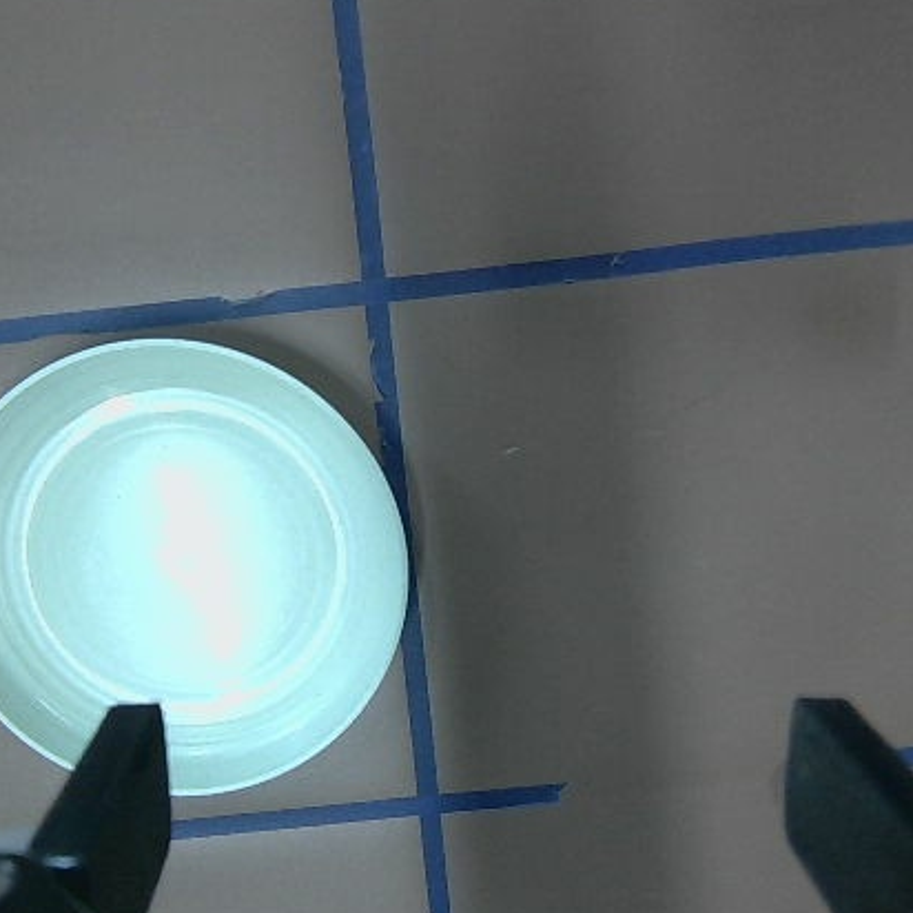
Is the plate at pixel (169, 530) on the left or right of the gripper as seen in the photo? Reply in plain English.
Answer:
Left.
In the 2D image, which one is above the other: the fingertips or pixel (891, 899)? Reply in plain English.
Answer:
The fingertips appear above pixel (891, 899) in the 2D image.
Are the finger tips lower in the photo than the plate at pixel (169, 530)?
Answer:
Yes.
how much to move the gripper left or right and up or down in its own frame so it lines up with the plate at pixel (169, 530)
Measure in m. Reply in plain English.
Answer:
It's 0.117 m to the left and 0.043 m down.
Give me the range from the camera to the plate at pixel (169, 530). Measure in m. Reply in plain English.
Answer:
I'd estimate 0.446 m.
